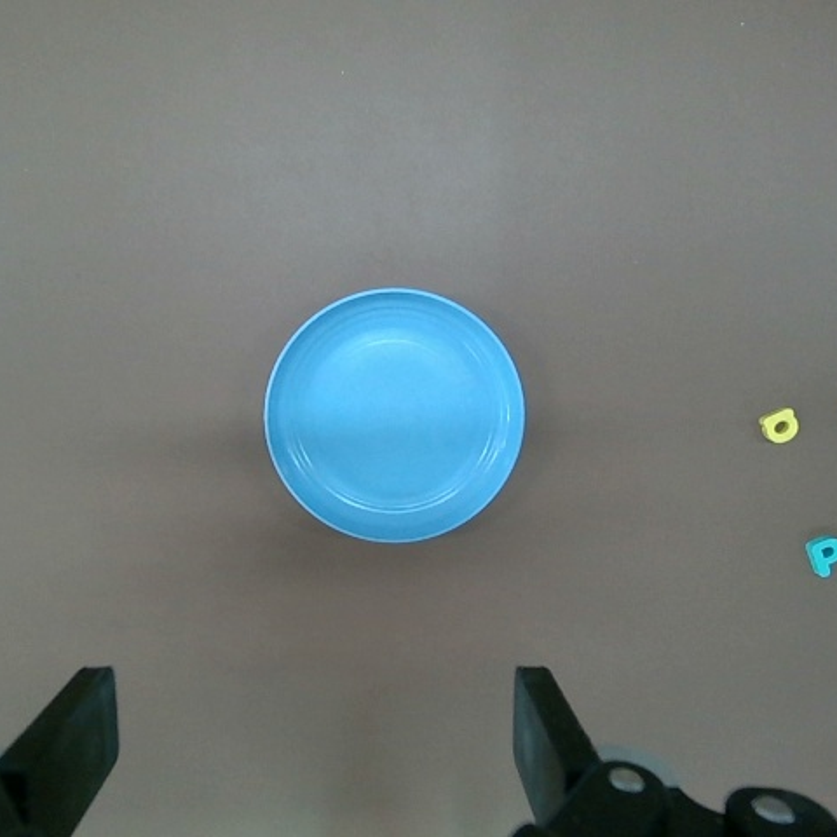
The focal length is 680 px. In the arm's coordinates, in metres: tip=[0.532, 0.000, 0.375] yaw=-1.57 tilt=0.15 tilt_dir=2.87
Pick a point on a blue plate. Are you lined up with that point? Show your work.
Blue plate: at (394, 400)
Where the gripper would land: (365, 395)
Offset right in the image ≈ 0.024 m
Offset up in the image ≈ -0.005 m
Image right, in the arm's axes = (cos(yaw), sin(yaw)) = (cos(-1.57), sin(-1.57)) = (0.001, -1.000)
Image up, in the arm's axes = (-sin(yaw), cos(yaw)) = (1.000, 0.001)
Move = offset right · image right + offset up · image up = 0.024 · (0.001, -1.000) + (-0.005) · (1.000, 0.001) = (-0.005, -0.024) m
Goal = tip + move = (0.532, 0.000) + (-0.005, -0.024) = (0.527, -0.024) m
Length of the move = √((-0.005)² + (-0.024)²) = 0.025 m
Lined up (within 0.02 m)? 0.025 ≥ 0.02, so no
